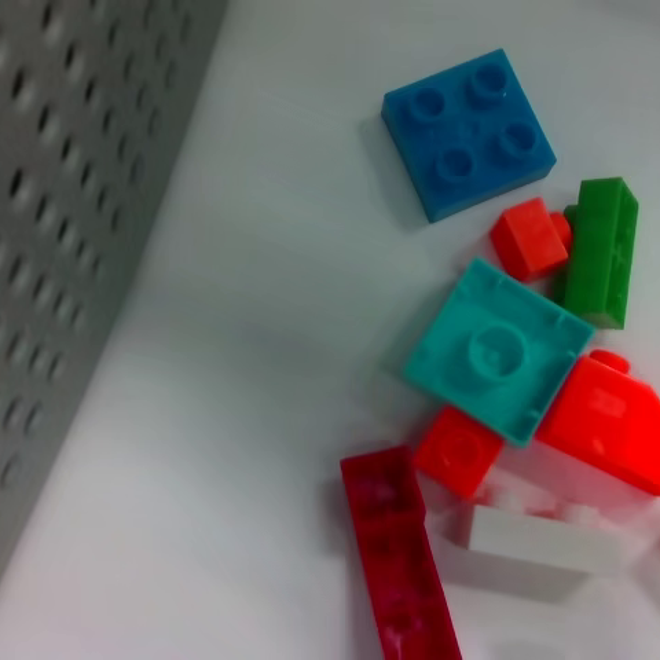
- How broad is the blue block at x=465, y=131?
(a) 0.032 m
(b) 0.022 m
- a
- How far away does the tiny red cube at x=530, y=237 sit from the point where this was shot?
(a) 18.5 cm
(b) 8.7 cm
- a
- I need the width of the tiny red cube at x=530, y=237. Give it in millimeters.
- 17 mm
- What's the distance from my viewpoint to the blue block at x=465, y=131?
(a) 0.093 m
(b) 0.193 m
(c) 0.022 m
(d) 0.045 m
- b
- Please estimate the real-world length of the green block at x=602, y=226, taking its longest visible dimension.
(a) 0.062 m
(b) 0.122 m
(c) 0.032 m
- c
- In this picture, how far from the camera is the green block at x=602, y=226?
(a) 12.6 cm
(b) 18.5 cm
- b
